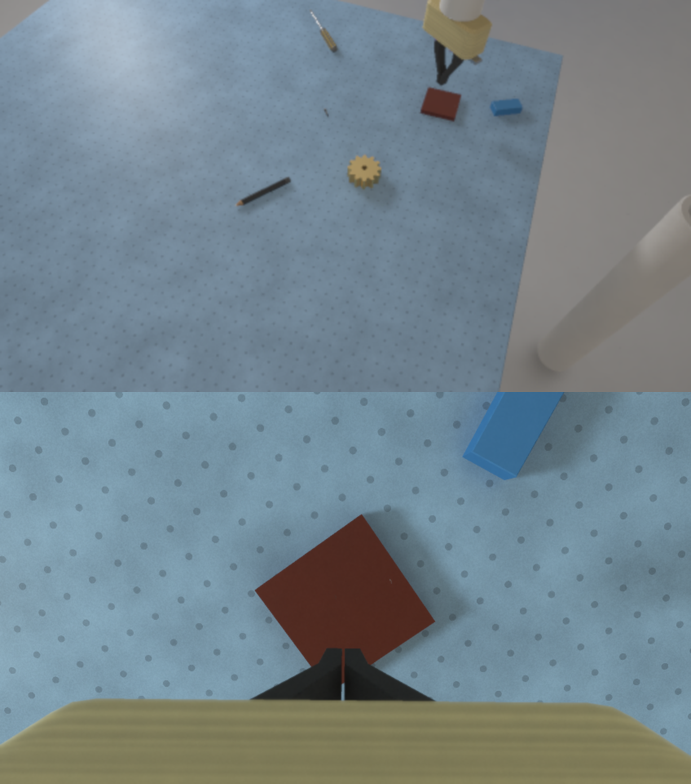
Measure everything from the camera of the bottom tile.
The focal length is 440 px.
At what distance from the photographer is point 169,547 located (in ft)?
0.71

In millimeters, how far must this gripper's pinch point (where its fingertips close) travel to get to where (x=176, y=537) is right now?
112

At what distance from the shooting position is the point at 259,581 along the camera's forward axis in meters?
0.22

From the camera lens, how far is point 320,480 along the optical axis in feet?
0.69

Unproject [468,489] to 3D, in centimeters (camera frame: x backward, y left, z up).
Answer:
(-21.1, -5.9, 4.7)

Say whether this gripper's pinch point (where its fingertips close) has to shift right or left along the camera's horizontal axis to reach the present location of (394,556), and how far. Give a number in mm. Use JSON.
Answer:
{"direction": "right", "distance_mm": 25}

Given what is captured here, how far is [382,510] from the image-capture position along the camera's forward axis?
0.21 meters

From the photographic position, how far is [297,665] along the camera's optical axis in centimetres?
22.5

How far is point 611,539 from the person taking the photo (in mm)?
214

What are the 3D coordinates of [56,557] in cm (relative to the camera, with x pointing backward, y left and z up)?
(-21.7, 14.3, 1.5)

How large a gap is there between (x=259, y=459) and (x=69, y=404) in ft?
0.30

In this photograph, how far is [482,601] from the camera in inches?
8.64

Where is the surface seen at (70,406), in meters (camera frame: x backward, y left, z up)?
(-0.206, 0.130, 0.085)

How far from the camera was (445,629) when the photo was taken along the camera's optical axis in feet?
0.73

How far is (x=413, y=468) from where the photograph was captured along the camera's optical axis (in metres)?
0.21

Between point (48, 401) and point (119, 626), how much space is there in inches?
4.37

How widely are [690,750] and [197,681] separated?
262mm

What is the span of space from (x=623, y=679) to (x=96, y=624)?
10.67 inches

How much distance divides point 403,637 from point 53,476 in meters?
0.19

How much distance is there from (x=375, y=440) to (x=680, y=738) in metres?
0.22

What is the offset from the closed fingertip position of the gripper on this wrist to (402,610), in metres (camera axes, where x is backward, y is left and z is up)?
(-0.049, -0.028, 0.018)
